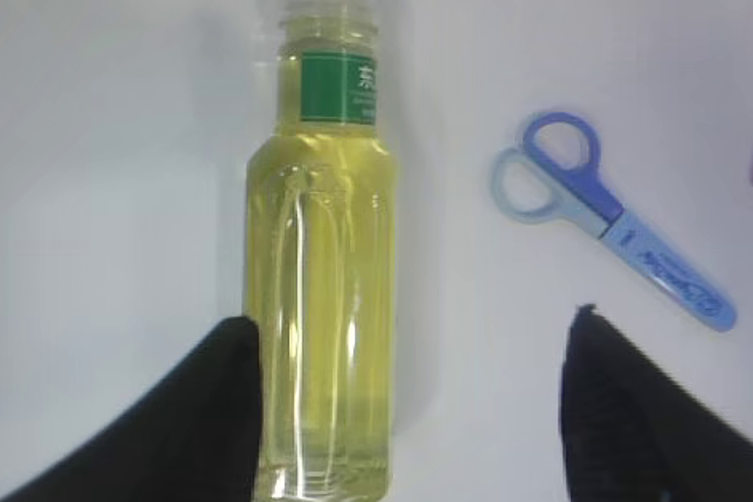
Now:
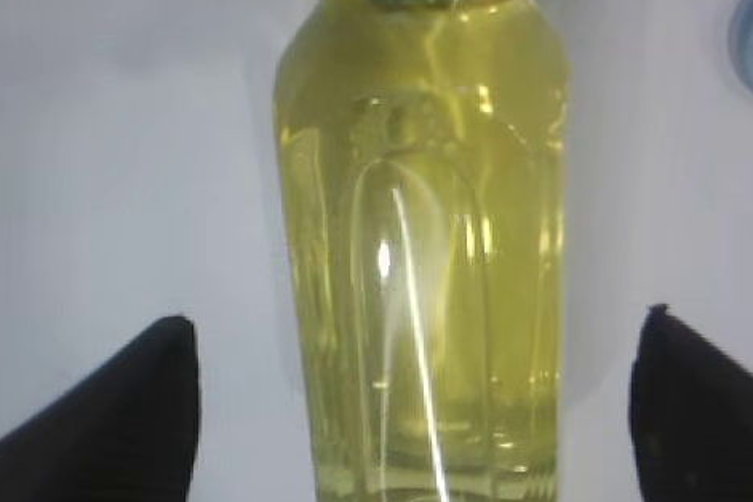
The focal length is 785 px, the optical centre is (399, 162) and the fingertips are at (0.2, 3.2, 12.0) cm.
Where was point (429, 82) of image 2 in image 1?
[329, 161]
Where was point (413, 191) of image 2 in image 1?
[318, 209]
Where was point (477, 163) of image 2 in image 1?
[351, 204]
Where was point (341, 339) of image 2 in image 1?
[272, 285]
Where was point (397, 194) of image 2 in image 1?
[309, 210]
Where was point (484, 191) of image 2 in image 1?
[355, 220]
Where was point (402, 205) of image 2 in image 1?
[311, 215]
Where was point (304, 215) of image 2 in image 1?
[258, 226]
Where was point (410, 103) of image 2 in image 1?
[319, 168]
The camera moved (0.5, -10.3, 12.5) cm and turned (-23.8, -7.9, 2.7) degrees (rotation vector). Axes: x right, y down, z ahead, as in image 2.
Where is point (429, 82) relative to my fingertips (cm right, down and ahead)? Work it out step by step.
Same point in image 1: (329, 161)
Lens distortion: small
Corrected for the turn = (329, 161) rotated by (23.8, 7.9, -2.7) degrees = (429, -184)
Disparity in y = -184 - 82 = -266 px
Pixels from centre = -184 - 162 = -346 px
Depth = (focal length · move down - pixels from centre · move ahead) / disparity = (785 · (-10.3) - (-346) · 12.5) / (-266) = (-8085.5 - (-4325)) / (-266) = -3760.5 / (-266) = 14.1 cm
Right of the camera = (x - centre x) · depth / focal length = (429 - 399) · 14.1 / 785 = 0.5 cm
Down from the camera = (y - centre y) · depth / focal length = (82 - 162) · 14.1 / 785 = -1.4 cm
Offset = (right, down, depth) - fingertips = (0.5, -1.4, 14.1) - (0.2, 3.2, 12.0) = (0.3, -4.6, 2.1) cm
Is that point where the fingertips would close? no
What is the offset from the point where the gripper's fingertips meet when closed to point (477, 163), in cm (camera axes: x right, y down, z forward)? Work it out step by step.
Same point in image 1: (351, 204)
Lens distortion: small
Corrected for the turn = (351, 204) rotated by (23.8, 7.9, -2.7) degrees = (455, -136)
Disparity in y = -136 - 163 = -299 px
Pixels from centre = -136 - 162 = -298 px
Depth = (focal length · move down - pixels from centre · move ahead) / disparity = (785 · (-10.3) - (-298) · 12.5) / (-299) = (-8085.5 - (-3725)) / (-299) = -4360.5 / (-299) = 14.6 cm
Right of the camera = (x - centre x) · depth / focal length = (477 - 399) · 14.6 / 785 = 1.5 cm
Down from the camera = (y - centre y) · depth / focal length = (163 - 162) · 14.6 / 785 = 0.0 cm
Offset = (right, down, depth) - fingertips = (1.5, 0.0, 14.6) - (0.2, 3.2, 12.0) = (1.3, -3.2, 2.6) cm
Is that point where the fingertips would close? no
